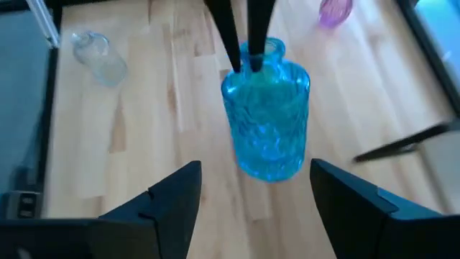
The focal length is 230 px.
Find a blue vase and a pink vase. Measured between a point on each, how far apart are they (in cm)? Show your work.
Blue vase: pixel (266, 93), depth ≈ 15.3 cm
Pink vase: pixel (334, 15), depth ≈ 45.7 cm
Difference across the image ≈ 26.8 cm
Depth difference = 45.7 − 15.3 = 30.4 cm
Distance = √(difference across the image² + depth difference²) = √(26.8² + 30.4²) = 40.5 cm
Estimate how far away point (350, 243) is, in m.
0.075
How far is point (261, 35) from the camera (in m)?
0.137
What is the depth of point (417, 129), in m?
0.414
